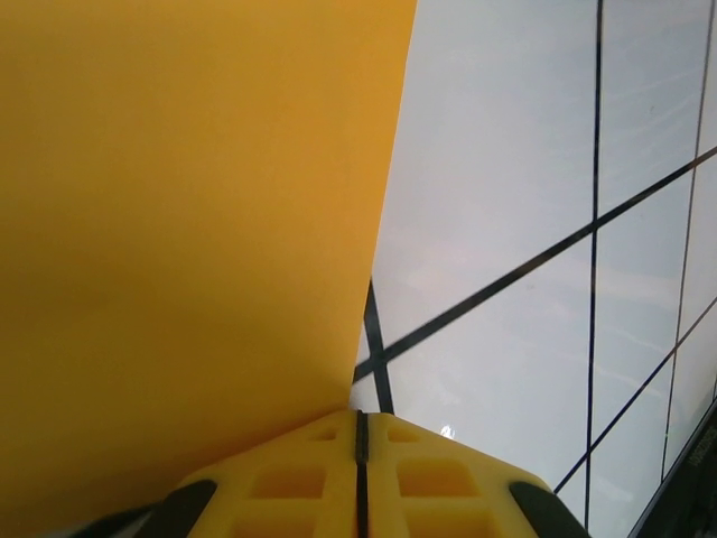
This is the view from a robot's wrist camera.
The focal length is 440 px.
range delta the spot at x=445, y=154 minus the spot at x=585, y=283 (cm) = -5.7
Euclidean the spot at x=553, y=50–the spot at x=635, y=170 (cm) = 7.3
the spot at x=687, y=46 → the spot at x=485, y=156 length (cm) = 13.3
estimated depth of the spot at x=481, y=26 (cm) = 9.7
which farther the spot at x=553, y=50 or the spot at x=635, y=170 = spot at x=635, y=170
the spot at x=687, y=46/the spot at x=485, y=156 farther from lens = spot at x=687, y=46
